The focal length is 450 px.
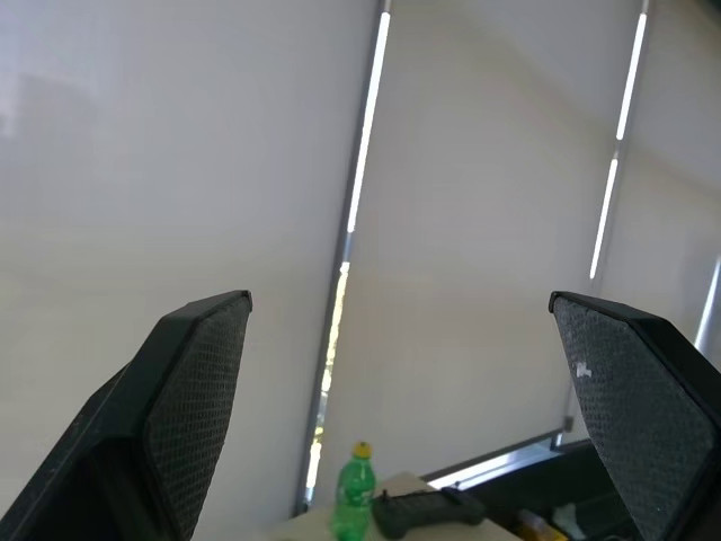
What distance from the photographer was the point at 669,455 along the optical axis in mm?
66

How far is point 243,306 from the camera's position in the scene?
102mm

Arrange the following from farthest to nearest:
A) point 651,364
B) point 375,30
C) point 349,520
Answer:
point 375,30 > point 349,520 > point 651,364

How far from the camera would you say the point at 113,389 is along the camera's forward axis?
64mm

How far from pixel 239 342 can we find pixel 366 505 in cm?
72.6

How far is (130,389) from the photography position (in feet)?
0.208

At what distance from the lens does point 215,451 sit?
84mm

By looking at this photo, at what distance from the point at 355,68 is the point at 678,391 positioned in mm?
981

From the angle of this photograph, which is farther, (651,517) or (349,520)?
(349,520)

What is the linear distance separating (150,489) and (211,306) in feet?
0.115

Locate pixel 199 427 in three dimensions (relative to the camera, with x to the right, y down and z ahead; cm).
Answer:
(-2.7, 2.6, 7.5)

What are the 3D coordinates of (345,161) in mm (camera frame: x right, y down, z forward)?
(-27, -244, 955)

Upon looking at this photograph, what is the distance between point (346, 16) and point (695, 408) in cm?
100.1

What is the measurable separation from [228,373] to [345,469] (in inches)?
28.08

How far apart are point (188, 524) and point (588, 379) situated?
0.079 meters

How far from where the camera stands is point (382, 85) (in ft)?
3.263

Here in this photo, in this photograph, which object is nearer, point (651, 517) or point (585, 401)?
point (651, 517)

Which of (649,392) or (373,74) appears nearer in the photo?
(649,392)

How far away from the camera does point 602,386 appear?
3.33 inches

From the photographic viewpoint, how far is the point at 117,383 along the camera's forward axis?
6.5 centimetres

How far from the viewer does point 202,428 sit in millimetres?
76

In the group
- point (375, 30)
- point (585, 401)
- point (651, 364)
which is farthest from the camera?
point (375, 30)

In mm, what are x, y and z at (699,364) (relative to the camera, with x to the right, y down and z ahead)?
(52, 13, 67)
